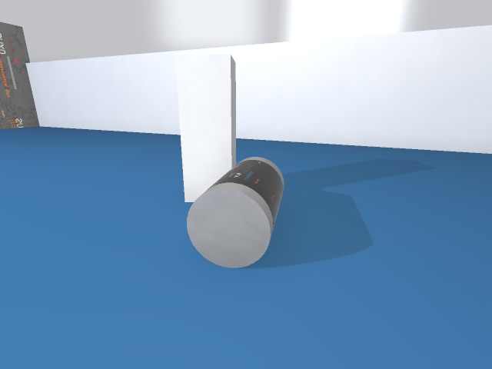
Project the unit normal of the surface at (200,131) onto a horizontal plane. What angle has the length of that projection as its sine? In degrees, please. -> 90
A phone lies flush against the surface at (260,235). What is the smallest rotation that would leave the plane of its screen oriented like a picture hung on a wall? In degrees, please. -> 0
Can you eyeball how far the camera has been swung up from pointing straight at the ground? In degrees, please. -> 73
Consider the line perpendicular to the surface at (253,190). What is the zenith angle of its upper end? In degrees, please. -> 31
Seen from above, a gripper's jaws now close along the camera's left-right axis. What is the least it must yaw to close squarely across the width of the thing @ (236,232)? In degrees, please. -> 13
